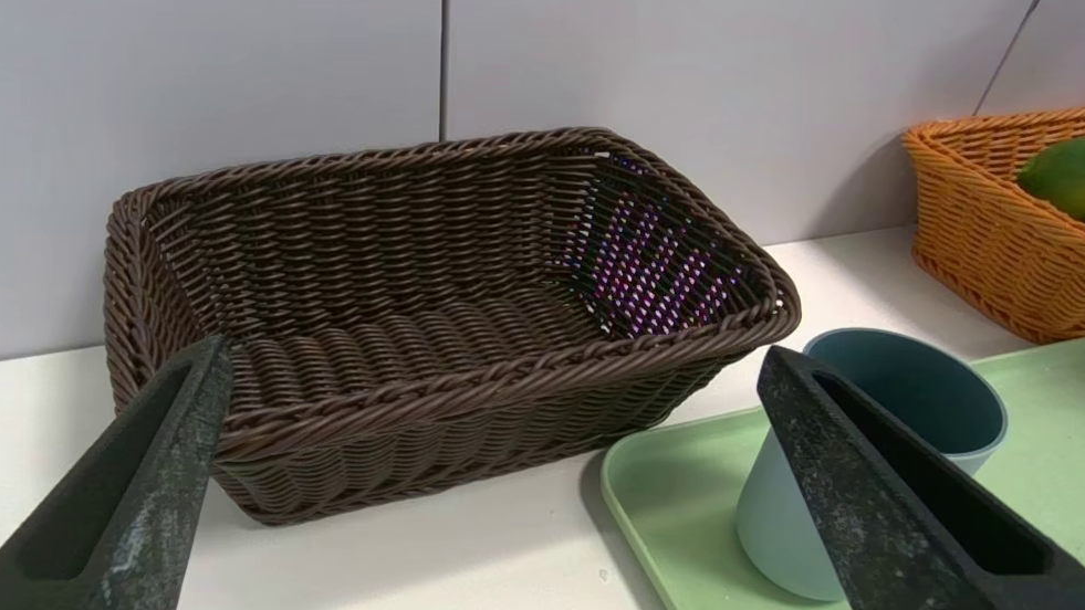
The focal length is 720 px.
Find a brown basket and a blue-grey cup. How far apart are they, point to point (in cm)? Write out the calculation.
Brown basket: pixel (480, 295), depth ≈ 46.0 cm
Blue-grey cup: pixel (922, 384), depth ≈ 28.3 cm
Gap across the image ≈ 17.7 cm
Depth gap = 46.0 − 28.3 = 17.7 cm
Straight-line distance = √(gap across the image² + depth gap²) = √(17.7² + 17.7²) = 25.0 cm
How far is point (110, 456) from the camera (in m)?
0.09
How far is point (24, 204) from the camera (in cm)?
36.9
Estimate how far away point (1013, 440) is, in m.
0.39
